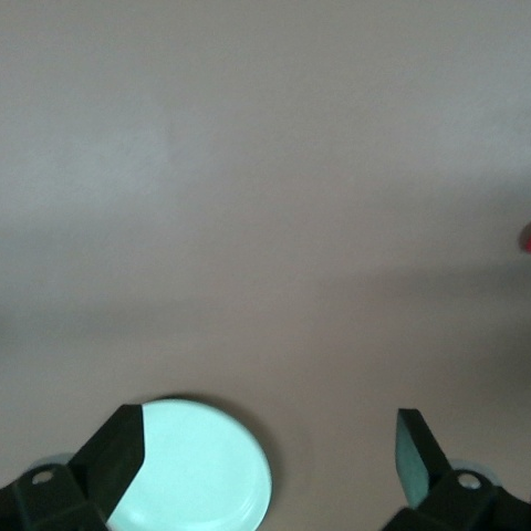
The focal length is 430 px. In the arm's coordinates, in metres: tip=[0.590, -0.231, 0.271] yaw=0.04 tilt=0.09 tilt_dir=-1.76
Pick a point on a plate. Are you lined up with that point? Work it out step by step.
Plate: pixel (200, 470)
Going straight down, the gripper lands at: (293, 283)
Error right in the picture ≈ -0.110 m
Error up in the picture ≈ -0.217 m
Picture right, in the arm's axes = (cos(yaw), sin(yaw)) = (cos(0.04), sin(0.04)) = (0.999, 0.040)
Picture up, in the arm's axes = (-sin(yaw), cos(yaw)) = (-0.040, 0.999)
Move = error right * picture right + error up * picture up = -0.110 * (0.999, 0.040) + (-0.217) * (-0.040, 0.999) = (-0.101, -0.221) m
Goal = tip + move = (0.590, -0.231) + (-0.101, -0.221) = (0.489, -0.452) m
Distance to move = sqrt((-0.101)^2 + (-0.221)^2) = 0.243 m
Lined up (within 0.02 m)? 0.243 >= 0.02, so no
